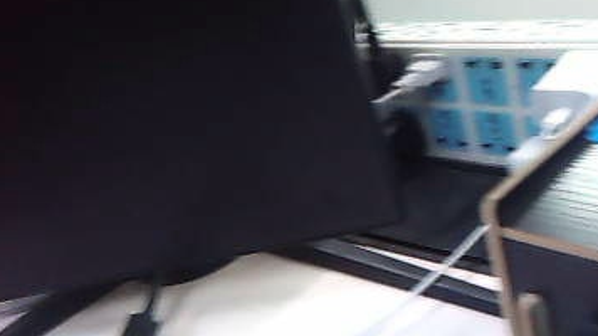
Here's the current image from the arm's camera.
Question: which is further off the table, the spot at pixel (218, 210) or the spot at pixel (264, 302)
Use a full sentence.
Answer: Of the spot at pixel (218, 210) and the spot at pixel (264, 302), the spot at pixel (218, 210) is higher.

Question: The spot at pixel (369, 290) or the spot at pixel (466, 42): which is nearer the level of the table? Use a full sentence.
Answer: Of the spot at pixel (369, 290) and the spot at pixel (466, 42), the spot at pixel (369, 290) is lower.

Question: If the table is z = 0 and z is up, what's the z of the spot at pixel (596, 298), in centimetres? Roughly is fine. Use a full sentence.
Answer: Measured up from the table, the spot at pixel (596, 298) is at 9 cm.

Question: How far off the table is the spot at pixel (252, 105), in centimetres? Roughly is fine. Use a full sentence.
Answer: Relative to the table, the height of the spot at pixel (252, 105) is 13 cm.

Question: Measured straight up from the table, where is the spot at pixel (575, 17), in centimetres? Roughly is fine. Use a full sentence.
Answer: Relative to the table, the height of the spot at pixel (575, 17) is 10 cm.

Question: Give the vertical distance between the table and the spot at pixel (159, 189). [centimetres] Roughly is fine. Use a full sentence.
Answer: The spot at pixel (159, 189) is 10 cm above the table.

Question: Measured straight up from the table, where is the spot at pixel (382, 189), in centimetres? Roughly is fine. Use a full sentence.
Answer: The spot at pixel (382, 189) is 7 cm above the table.

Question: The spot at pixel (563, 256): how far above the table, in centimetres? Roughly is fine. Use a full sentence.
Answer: Measured up from the table, the spot at pixel (563, 256) is at 10 cm.

